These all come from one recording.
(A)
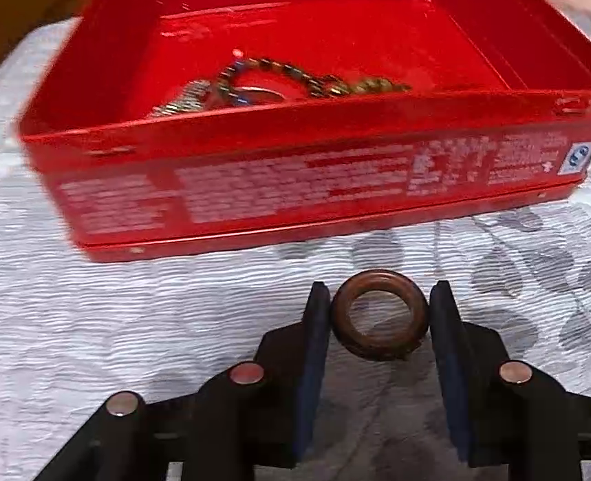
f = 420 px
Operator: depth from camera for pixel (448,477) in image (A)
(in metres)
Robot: 0.117 m
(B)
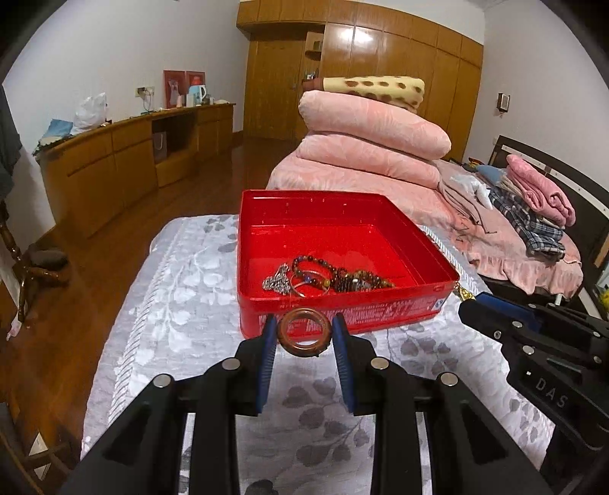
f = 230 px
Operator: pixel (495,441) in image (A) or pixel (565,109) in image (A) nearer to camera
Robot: pixel (495,441) in image (A)
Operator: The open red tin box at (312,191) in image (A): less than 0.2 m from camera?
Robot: yes
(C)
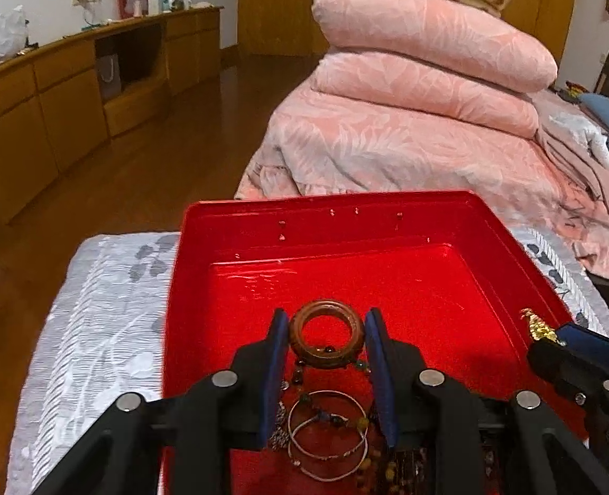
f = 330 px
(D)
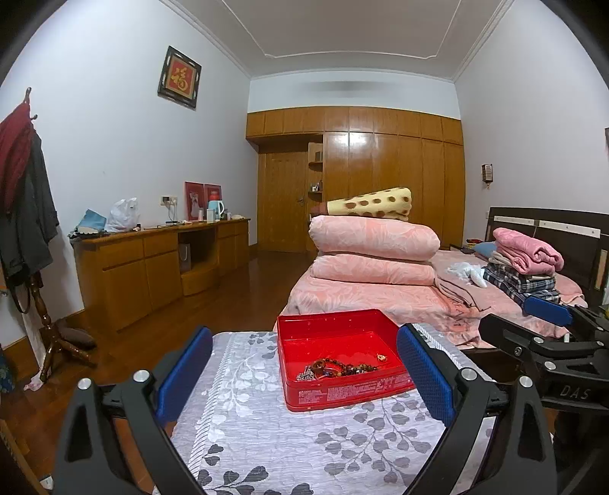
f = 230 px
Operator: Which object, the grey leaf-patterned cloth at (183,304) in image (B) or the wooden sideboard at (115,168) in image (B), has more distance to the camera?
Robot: the wooden sideboard
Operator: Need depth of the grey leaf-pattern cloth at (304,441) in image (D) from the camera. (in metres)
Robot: 0.250 m
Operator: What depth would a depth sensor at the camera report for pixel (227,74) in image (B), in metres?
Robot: 2.441 m
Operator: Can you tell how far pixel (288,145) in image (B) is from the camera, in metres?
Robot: 3.129 m
